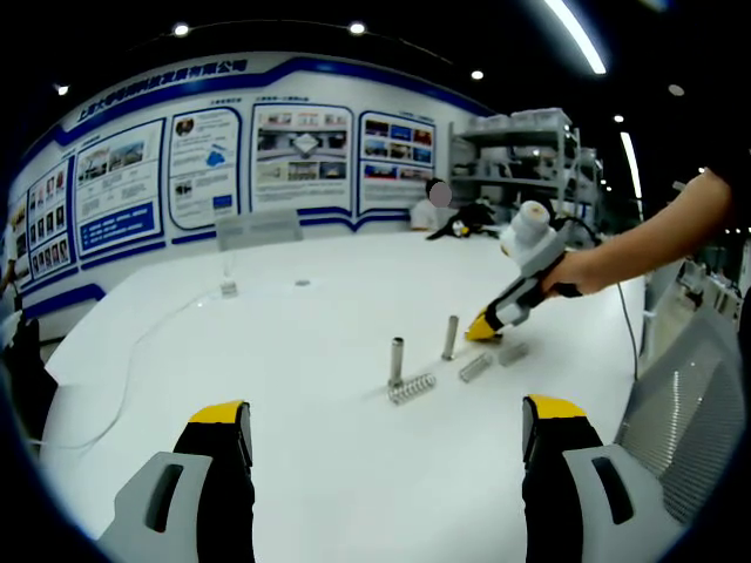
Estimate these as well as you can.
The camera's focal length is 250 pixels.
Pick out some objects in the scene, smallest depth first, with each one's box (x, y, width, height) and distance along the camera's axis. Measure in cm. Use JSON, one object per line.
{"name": "metal spring", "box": [388, 374, 49, 31], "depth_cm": 24.1}
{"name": "silver metal rod", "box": [388, 338, 16, 50], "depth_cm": 25.1}
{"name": "metal spring", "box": [459, 353, 34, 29], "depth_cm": 28.0}
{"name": "silver metal rod", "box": [441, 316, 18, 45], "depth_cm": 28.2}
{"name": "grey mesh chair", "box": [216, 210, 87, 41], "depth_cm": 95.0}
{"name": "white storage box", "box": [510, 108, 61, 21], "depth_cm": 152.3}
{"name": "white storage box", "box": [469, 114, 43, 17], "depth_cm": 204.8}

